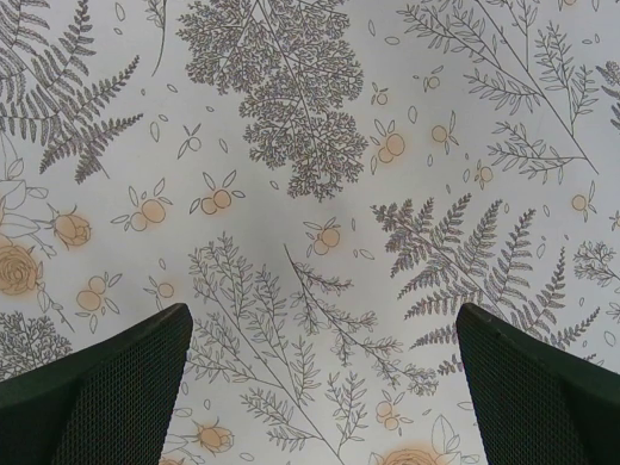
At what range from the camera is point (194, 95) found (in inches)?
9.60

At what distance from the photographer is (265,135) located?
247mm

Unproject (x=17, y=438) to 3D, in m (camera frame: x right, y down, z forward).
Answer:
(-0.042, 0.030, 0.067)

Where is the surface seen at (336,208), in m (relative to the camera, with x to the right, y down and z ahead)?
(0.015, -0.013, 0.252)

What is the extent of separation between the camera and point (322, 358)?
26.1cm

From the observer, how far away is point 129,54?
24.1 centimetres

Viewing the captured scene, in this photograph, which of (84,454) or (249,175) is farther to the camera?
(249,175)

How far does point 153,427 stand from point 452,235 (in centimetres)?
18.8

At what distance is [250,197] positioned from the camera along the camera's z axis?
25.0 cm

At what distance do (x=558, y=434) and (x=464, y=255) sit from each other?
0.595 ft

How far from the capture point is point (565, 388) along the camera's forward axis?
0.261 ft

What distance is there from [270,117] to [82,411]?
0.187 m

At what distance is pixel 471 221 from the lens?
25.4 centimetres

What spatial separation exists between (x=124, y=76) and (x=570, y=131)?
23.6cm

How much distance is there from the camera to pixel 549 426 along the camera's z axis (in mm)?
84

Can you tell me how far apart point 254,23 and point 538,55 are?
0.148 meters

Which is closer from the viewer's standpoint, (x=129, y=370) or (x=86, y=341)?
(x=129, y=370)

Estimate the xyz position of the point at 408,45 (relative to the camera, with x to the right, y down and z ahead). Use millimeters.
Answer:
(51, -96, 243)

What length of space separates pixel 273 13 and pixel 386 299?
160mm

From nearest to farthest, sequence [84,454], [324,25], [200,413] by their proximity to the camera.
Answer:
[84,454] < [324,25] < [200,413]

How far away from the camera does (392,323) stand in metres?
0.260

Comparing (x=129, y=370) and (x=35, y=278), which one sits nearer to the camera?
(x=129, y=370)

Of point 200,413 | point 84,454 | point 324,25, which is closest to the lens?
point 84,454
